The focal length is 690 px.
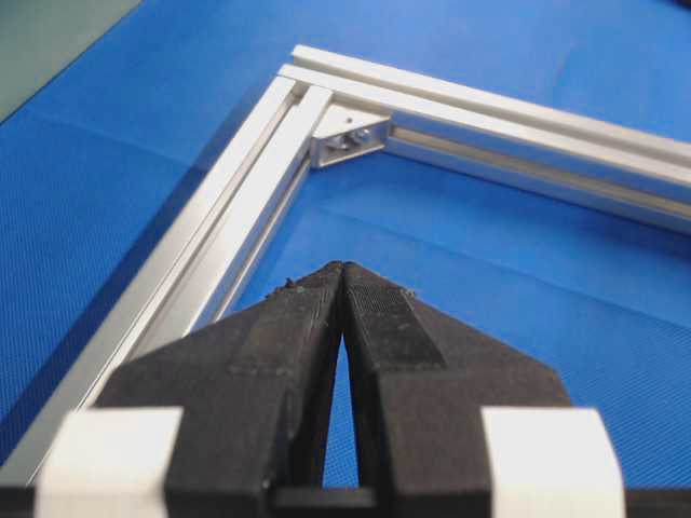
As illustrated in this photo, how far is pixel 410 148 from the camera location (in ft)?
1.083

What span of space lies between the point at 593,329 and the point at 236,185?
0.515 ft

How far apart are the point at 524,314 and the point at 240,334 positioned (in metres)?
0.206

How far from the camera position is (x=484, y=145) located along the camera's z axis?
0.321m

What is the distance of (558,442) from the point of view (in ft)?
0.216

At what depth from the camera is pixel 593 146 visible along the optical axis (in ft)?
1.009

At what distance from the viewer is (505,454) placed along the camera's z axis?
65mm

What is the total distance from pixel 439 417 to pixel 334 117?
10.50 inches

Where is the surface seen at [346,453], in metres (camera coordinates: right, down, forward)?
(0.004, 0.068, 0.234)

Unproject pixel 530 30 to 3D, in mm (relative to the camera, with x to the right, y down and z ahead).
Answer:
(121, -137, 419)

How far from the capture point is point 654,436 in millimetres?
246

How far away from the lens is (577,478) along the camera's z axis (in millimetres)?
63

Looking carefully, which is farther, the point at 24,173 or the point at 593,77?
the point at 593,77

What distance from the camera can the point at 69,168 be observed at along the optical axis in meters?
0.315

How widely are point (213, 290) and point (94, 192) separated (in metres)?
0.098

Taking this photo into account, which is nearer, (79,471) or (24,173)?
(79,471)

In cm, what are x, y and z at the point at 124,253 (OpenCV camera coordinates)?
(-8.6, -0.1, 28.5)

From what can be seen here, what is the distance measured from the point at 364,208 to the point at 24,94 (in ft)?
0.610

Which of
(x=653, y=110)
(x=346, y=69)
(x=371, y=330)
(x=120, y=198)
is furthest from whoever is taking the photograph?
(x=653, y=110)

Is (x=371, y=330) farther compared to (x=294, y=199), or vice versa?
(x=294, y=199)

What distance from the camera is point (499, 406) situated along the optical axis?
0.071m

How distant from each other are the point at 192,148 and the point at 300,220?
6.9 centimetres

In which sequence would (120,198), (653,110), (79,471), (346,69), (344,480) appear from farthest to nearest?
(653,110) → (346,69) → (120,198) → (344,480) → (79,471)
